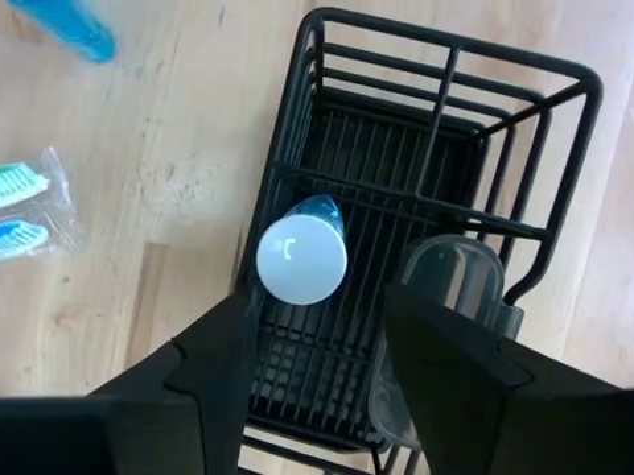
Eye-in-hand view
| the surface at (x=396, y=91) depth (from camera) | 0.194 m |
| the surface at (x=42, y=67) distance to camera | 0.187 m |
| the surface at (x=365, y=153) distance to camera | 0.204 m |
| farther target (the surface at (x=225, y=393), the surface at (x=3, y=359)) | the surface at (x=3, y=359) |
| Euclidean distance the surface at (x=42, y=67) to the surface at (x=225, y=393) | 0.191 m |
